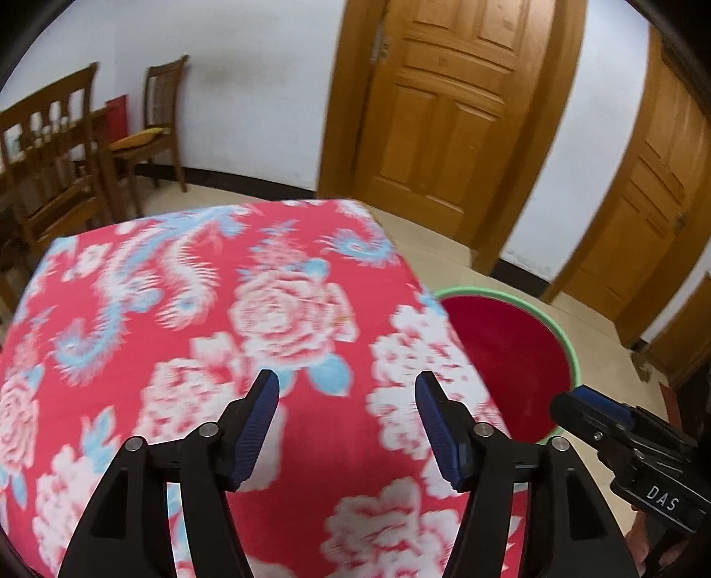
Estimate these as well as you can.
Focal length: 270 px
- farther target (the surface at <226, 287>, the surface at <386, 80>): The surface at <386, 80>.
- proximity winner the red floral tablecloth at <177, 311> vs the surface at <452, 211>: The red floral tablecloth at <177, 311>.
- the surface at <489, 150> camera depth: 1.07 m.
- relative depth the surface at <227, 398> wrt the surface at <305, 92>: -0.80 m.
